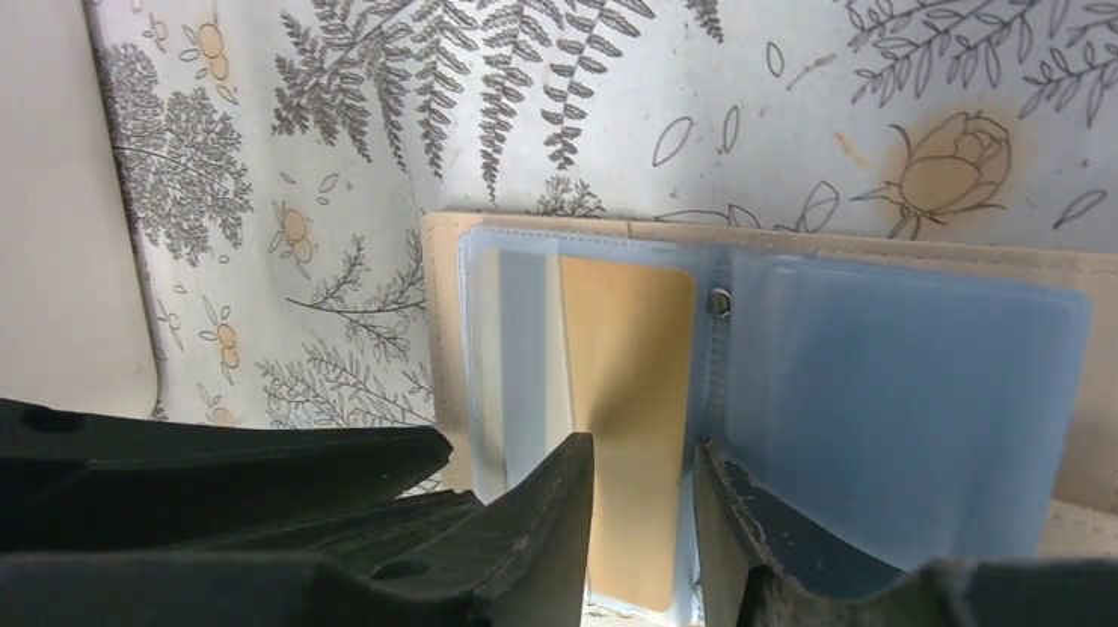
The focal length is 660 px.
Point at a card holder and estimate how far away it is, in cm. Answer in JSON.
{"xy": [877, 376], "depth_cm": 12.7}
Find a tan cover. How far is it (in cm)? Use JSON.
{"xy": [1108, 520], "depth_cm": 11.7}
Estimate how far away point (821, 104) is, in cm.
12.3
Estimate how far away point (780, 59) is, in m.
0.12
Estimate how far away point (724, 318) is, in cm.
14.0
